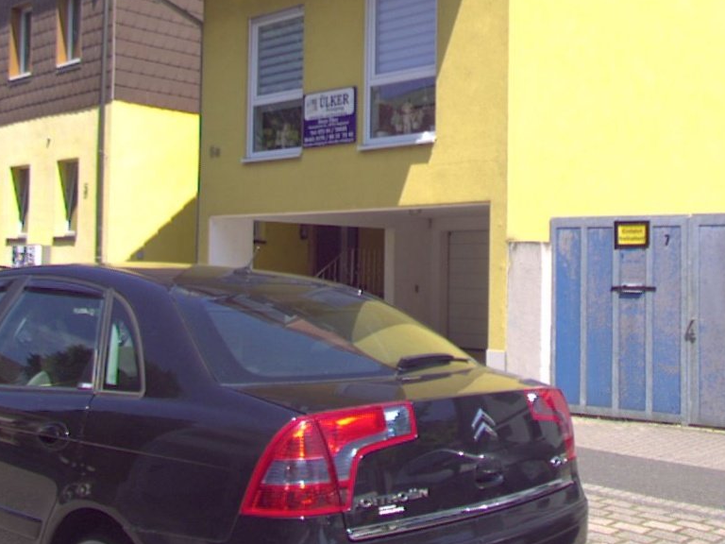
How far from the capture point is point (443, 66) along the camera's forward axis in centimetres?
1064

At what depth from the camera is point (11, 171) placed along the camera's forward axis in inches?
712

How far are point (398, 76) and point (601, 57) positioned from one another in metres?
2.50

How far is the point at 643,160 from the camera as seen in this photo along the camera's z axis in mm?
12155

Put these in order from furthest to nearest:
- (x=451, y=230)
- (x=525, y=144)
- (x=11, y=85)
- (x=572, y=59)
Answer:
(x=11, y=85) → (x=451, y=230) → (x=572, y=59) → (x=525, y=144)

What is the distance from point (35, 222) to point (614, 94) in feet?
35.5

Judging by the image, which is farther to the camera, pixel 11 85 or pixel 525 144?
pixel 11 85

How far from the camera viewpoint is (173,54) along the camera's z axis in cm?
1644

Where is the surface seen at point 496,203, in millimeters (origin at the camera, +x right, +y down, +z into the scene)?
(1443, -717, 10075)

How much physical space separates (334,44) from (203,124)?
556cm

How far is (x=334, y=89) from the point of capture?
11907 mm

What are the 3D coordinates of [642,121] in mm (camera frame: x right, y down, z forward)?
(3686, -1926, 12150)

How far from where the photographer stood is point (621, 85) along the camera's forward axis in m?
11.7

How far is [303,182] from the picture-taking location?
12.3 metres

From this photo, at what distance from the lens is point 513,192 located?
10.1 meters

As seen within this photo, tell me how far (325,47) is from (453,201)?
2.96 metres

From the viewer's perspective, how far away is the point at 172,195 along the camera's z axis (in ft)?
54.2

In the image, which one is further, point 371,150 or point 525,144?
point 371,150

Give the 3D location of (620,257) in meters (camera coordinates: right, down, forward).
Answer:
(2.64, -0.15, 9.51)

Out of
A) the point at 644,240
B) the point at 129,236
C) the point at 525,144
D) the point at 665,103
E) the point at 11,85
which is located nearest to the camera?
the point at 644,240

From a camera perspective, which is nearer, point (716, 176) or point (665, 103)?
point (665, 103)

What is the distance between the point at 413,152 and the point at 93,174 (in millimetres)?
7195

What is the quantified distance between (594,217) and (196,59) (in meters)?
8.54
